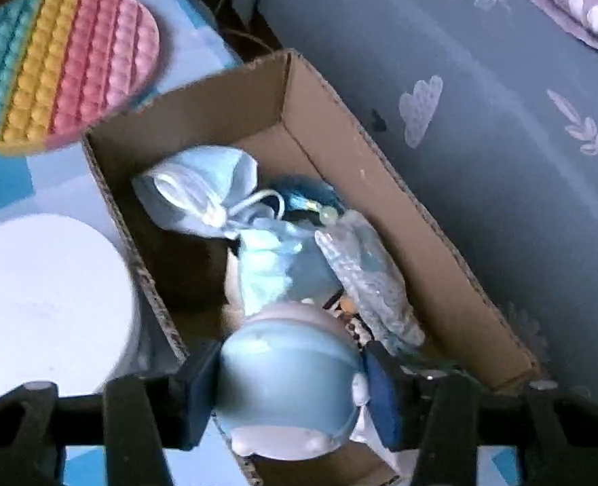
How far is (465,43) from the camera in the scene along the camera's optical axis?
24.59 inches

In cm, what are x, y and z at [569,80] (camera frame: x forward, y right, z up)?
(62.2, 38.8, 23.0)

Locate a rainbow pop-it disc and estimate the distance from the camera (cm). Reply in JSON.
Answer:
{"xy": [50, 68], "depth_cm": 34.9}

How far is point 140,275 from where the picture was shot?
0.22m

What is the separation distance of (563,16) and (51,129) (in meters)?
0.76

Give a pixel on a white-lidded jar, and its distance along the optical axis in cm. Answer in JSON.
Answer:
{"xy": [36, 305], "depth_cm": 19.8}

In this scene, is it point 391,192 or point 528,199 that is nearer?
point 391,192

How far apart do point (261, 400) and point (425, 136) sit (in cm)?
66.9

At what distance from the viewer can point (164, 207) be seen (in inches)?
10.63

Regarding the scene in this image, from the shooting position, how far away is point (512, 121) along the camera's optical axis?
577 mm

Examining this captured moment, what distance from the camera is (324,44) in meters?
0.87

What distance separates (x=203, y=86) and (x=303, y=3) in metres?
0.70

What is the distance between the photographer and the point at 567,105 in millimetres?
592

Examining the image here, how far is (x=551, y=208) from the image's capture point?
1.859 ft

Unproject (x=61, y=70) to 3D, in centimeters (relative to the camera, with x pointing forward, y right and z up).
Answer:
(34.8, -18.6, 13.4)

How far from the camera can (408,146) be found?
2.525 ft

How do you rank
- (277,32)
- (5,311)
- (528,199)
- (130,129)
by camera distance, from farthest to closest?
(277,32) > (528,199) > (130,129) > (5,311)

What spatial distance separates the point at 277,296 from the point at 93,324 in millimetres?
83

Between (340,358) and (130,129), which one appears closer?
(340,358)

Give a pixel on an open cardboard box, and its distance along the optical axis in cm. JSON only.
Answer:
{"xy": [440, 251], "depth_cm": 24.1}

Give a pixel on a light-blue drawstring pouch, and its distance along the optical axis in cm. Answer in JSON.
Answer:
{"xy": [203, 190], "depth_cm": 24.7}
